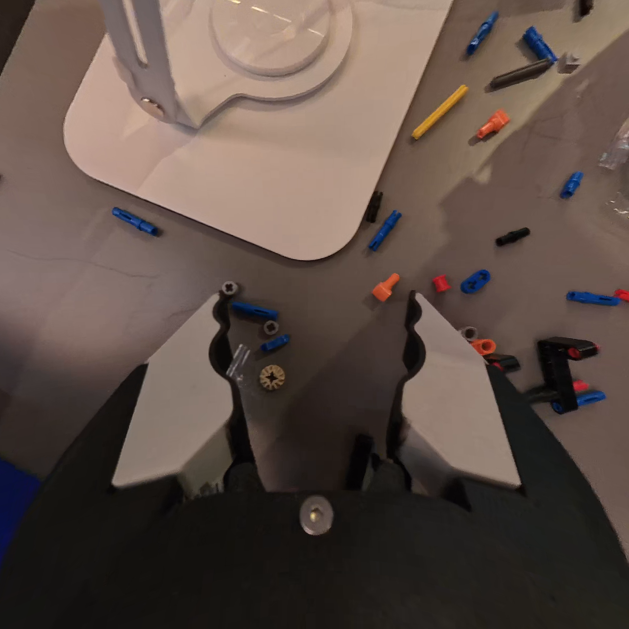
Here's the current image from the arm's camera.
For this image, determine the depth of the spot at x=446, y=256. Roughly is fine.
~15 cm.

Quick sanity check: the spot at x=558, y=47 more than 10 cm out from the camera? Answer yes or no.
Yes.

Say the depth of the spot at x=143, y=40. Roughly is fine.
~10 cm.

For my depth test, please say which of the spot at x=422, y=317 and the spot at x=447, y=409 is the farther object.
The spot at x=422, y=317.

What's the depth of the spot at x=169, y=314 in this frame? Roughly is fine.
~15 cm.

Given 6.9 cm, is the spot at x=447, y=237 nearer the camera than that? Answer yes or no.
No.

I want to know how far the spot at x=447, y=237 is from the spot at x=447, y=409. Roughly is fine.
~11 cm.

